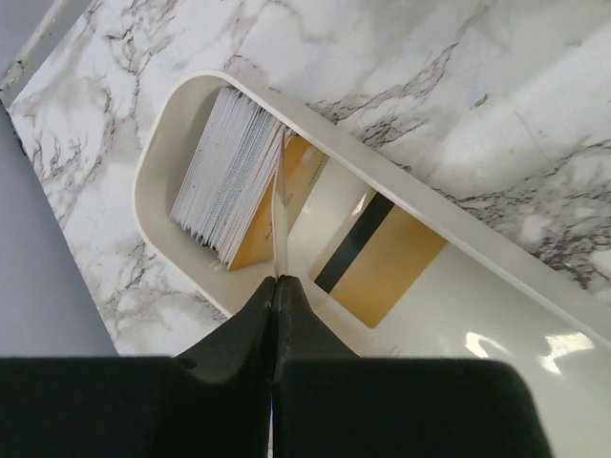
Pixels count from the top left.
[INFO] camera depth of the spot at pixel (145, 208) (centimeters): 23.5
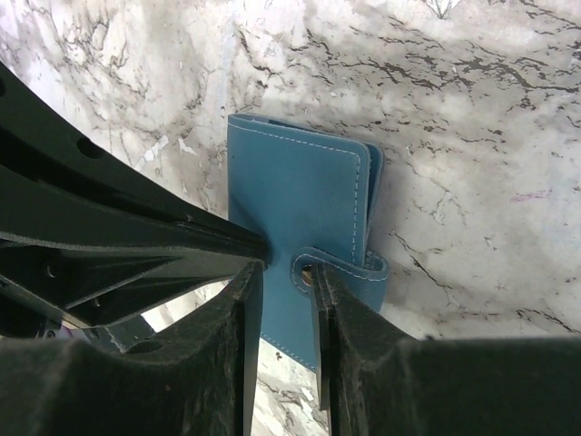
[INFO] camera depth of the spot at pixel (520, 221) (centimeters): 11.7
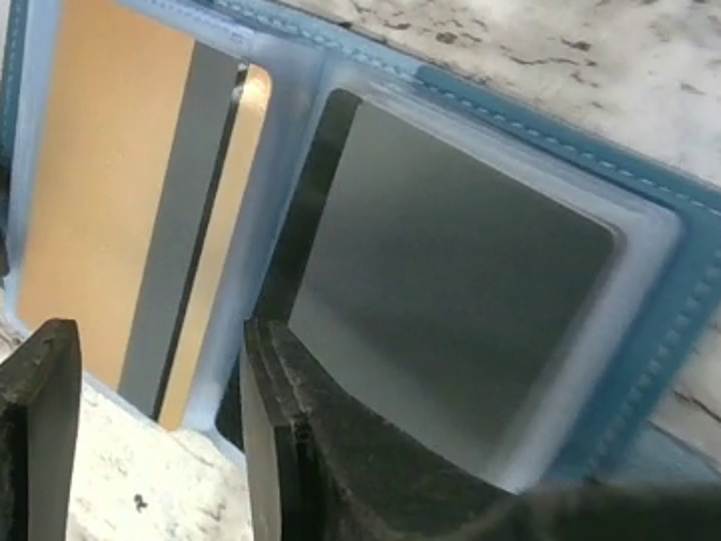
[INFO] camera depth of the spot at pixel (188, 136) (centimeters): 16.4
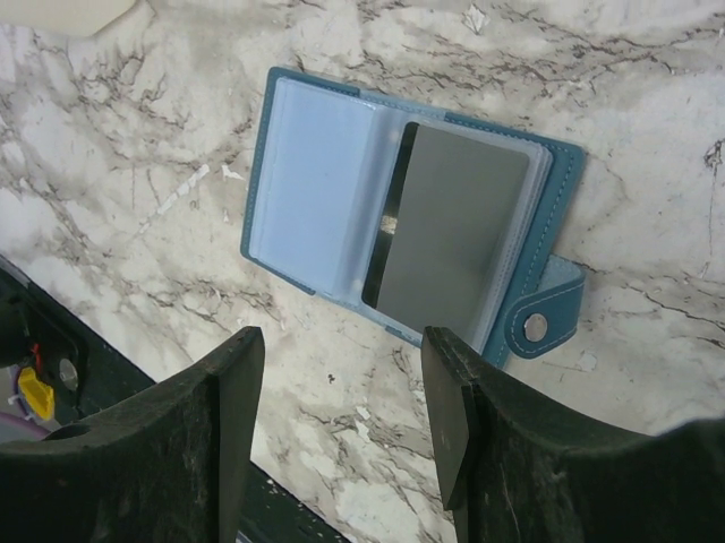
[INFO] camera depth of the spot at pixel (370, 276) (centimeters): 22.8
